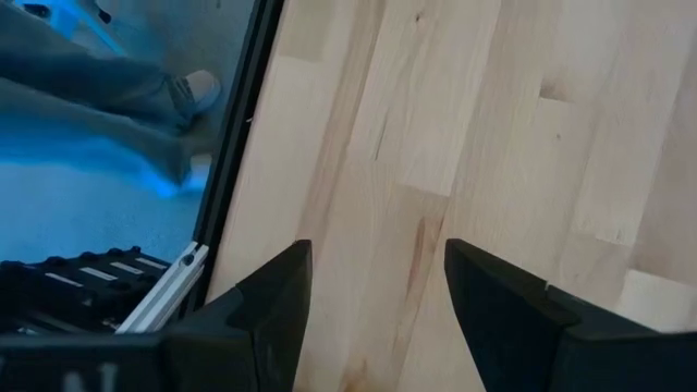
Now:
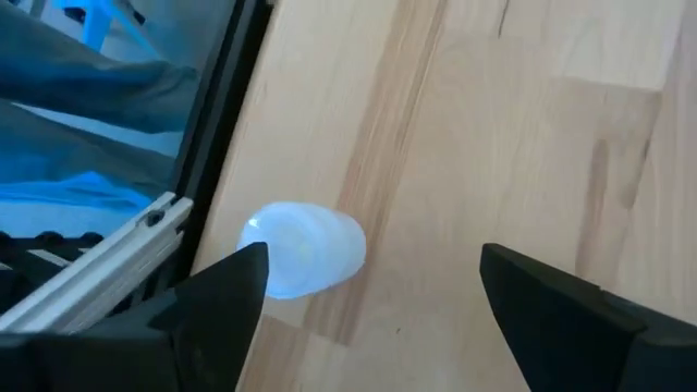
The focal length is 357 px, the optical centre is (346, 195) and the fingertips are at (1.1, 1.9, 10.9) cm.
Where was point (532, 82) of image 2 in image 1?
[391, 187]
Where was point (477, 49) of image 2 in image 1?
[365, 166]
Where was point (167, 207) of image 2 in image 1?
[194, 252]
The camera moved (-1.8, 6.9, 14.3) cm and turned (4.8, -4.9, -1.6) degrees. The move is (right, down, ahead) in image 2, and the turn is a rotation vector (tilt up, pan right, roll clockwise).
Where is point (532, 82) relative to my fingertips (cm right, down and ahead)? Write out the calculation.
Same point in image 1: (391, 187)
Lens distortion: small
Without the rotation = (391, 187) rotated by (-4.8, 4.9, 1.6) degrees = (422, 219)
Parallax in y = 219 - 82 = 137 px
Pixels from centre = 219 - 195 = 24 px
Depth = (focal length * move down - pixels from centre * move ahead) / parallax = (357 * 6.9 - 24 * 14.3) / 137 = (2463.3 - 343.2) / 137 = 2120.1 / 137 = 15.5 cm
Right of the camera = (x - centre x) * depth / focal length = (532 - 346) * 15.5 / 357 = 8.1 cm
Down from the camera = (y - centre y) * depth / focal length = (82 - 195) * 15.5 / 357 = -4.9 cm
From the fingertips = (right, down, depth) - fingertips = (8.1, -4.9, 15.5) - (1.1, 1.9, 10.9) = (7.0, -6.8, 4.6) cm
Is that point where the fingertips would close? no
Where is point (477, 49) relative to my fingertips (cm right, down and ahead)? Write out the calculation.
Same point in image 1: (365, 166)
Lens distortion: small
Without the rotation = (365, 166) rotated by (-4.8, 4.9, 1.6) degrees = (396, 197)
Parallax in y = 197 - 49 = 148 px
Pixels from centre = 197 - 195 = 2 px
Depth = (focal length * move down - pixels from centre * move ahead) / parallax = (357 * 6.9 - 2 * 14.3) / 148 = (2463.3 - 28.6) / 148 = 2434.7 / 148 = 16.5 cm
Right of the camera = (x - centre x) * depth / focal length = (477 - 346) * 16.5 / 357 = 6.1 cm
Down from the camera = (y - centre y) * depth / focal length = (49 - 195) * 16.5 / 357 = -6.7 cm
From the fingertips = (right, down, depth) - fingertips = (6.1, -6.7, 16.5) - (1.1, 1.9, 10.9) = (5.0, -8.6, 5.6) cm
Is that point where the fingertips would close? no
